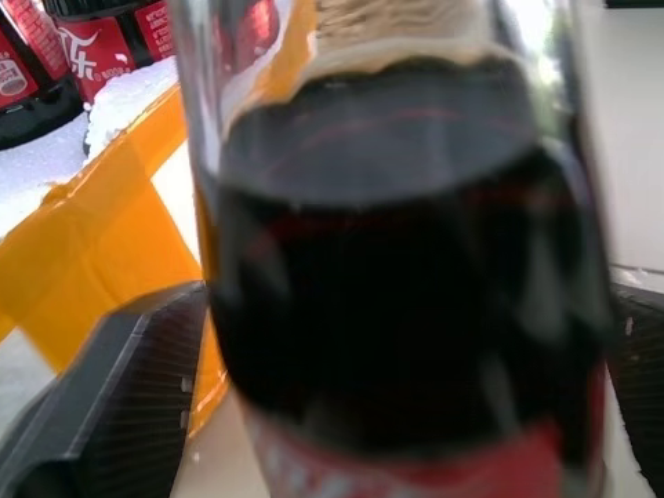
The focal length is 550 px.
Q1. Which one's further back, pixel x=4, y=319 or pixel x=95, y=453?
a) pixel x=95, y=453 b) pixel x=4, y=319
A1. b

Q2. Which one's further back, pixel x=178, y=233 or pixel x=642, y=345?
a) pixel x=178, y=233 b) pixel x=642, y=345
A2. a

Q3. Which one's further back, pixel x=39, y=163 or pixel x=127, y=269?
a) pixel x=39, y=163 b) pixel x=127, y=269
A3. a

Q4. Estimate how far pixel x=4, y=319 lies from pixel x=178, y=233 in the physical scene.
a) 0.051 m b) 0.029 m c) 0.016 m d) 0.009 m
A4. a

